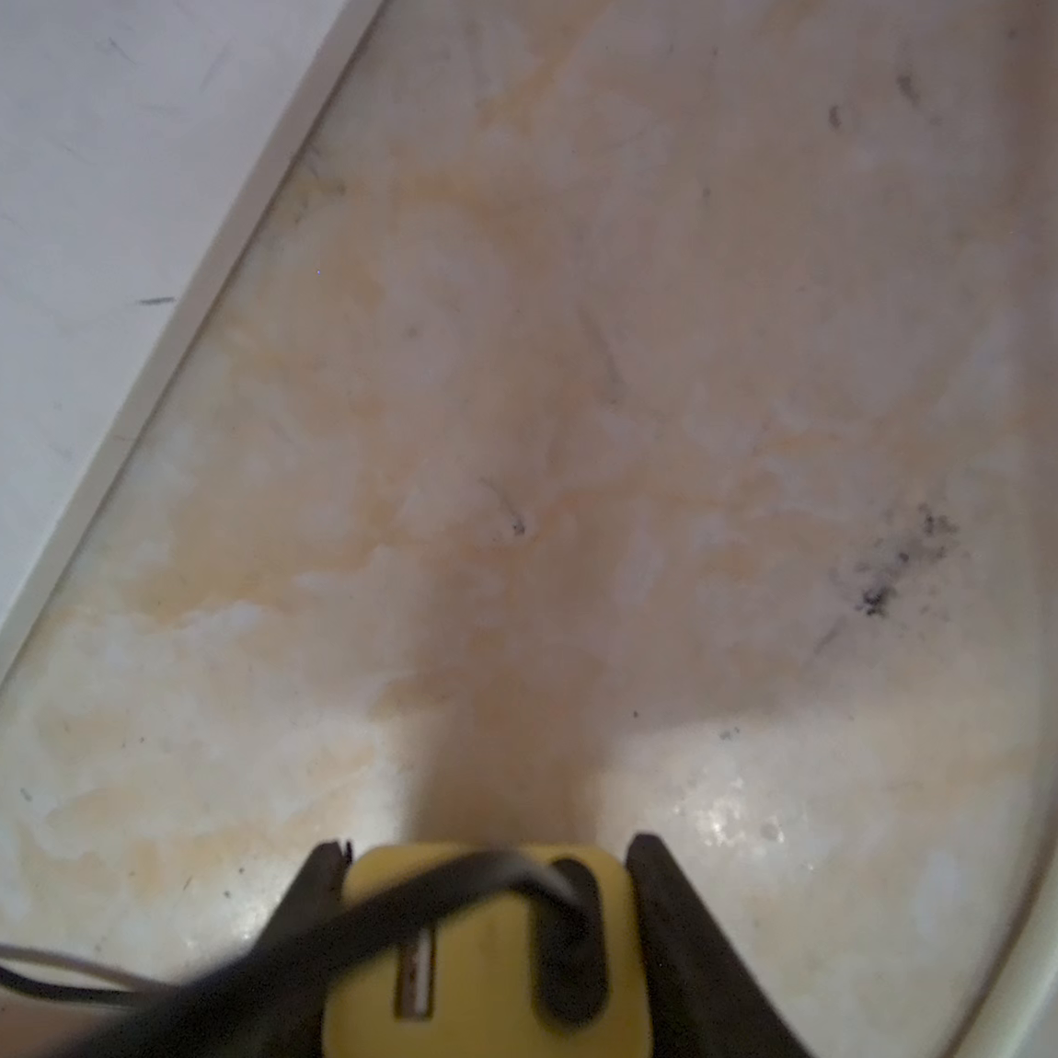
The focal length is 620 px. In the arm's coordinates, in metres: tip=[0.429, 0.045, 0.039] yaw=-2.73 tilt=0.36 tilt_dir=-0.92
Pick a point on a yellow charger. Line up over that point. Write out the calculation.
Yellow charger: at (490, 1042)
Spot straight below the gripper: (484, 895)
Offset right in the picture ≈ 0.003 m
Offset up in the picture ≈ 0.001 m
Picture right, in the arm's axes = (cos(yaw), sin(yaw)) = (cos(-2.73), sin(-2.73)) = (-0.916, -0.400)
Picture up, in the arm's axes = (-sin(yaw), cos(yaw)) = (0.400, -0.916)
Move = offset right × picture right + offset up × picture up = 0.003 × (-0.916, -0.400) + 0.001 × (0.400, -0.916) = (-0.002, -0.002) m
New position = tip + move = (0.429, 0.045) + (-0.002, -0.002) = (0.427, 0.043) m
Distance to move = √((-0.002)² + (-0.002)²) = 0.003 m
Lined up before the move (within 0.02 m)? 0.003 < 0.02, so yes
